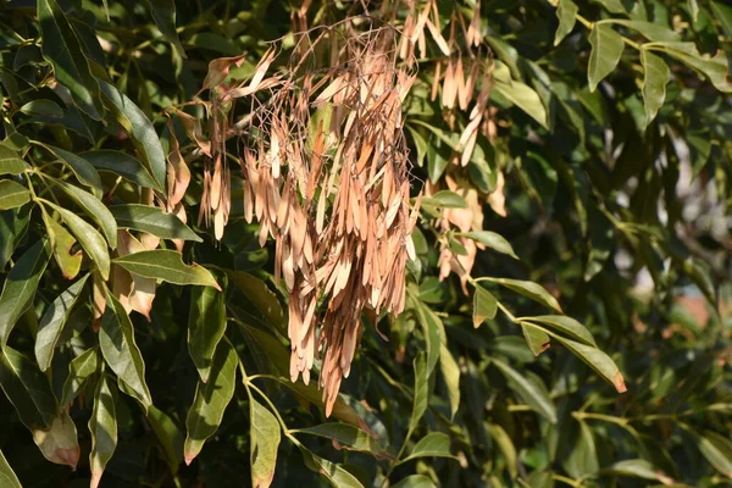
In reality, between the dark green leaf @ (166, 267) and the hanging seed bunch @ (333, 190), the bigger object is the hanging seed bunch.
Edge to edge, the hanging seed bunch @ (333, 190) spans eleven centimetres.
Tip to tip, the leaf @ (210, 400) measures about eight centimetres.
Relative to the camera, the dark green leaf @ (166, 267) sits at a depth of one hundred five centimetres.
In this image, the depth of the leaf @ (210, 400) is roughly one hundred thirteen centimetres.
